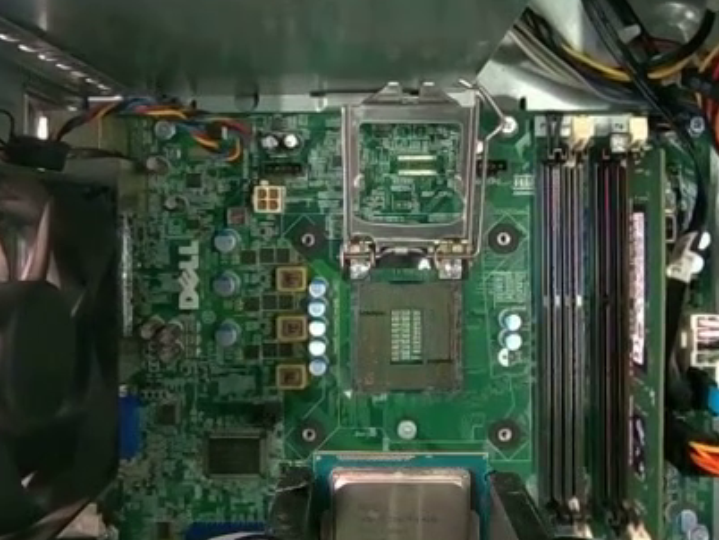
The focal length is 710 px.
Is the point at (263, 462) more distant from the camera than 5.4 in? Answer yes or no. Yes
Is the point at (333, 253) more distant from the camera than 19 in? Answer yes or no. No
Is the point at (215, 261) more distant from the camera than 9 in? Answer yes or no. Yes
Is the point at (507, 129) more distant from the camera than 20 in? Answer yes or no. No
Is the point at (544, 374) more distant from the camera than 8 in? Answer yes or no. Yes
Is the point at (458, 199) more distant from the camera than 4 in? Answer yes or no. Yes
